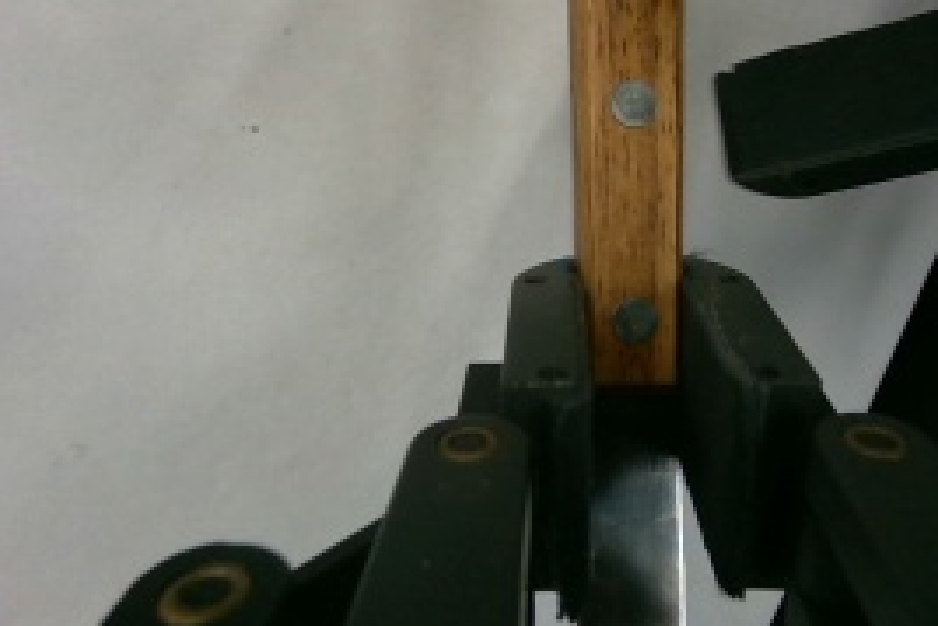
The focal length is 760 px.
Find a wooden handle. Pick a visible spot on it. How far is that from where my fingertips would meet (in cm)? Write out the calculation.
Where the fingertips would meet: at (627, 320), depth ≈ 11.4 cm
Wooden handle: at (628, 232), depth ≈ 8.5 cm
Forward = object depth - fingertip depth = 8.5 - 11.4 = -2.9 cm
Right of the fingertips ≈ -0.2 cm
Down from the fingertips ≈ -1.2 cm
Straight-line distance = √(forward² + right² + down²) = √((-2.9)² + (-0.2)² + (-1.2)²) = 3.1 cm
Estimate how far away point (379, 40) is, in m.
0.155
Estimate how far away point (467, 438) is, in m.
0.069
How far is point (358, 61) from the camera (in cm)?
15.4
